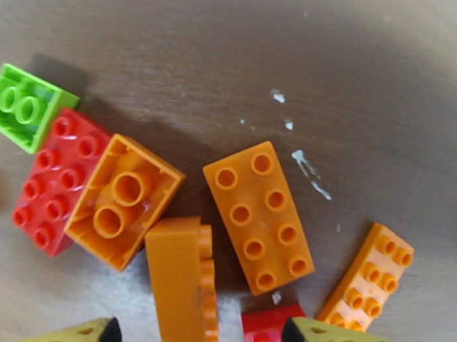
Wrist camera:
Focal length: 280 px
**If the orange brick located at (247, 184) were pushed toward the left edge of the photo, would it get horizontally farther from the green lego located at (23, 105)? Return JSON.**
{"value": "no"}

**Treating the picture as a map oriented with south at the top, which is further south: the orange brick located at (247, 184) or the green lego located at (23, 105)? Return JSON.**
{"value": "the green lego"}

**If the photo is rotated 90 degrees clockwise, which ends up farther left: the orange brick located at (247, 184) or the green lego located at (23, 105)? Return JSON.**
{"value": "the orange brick"}

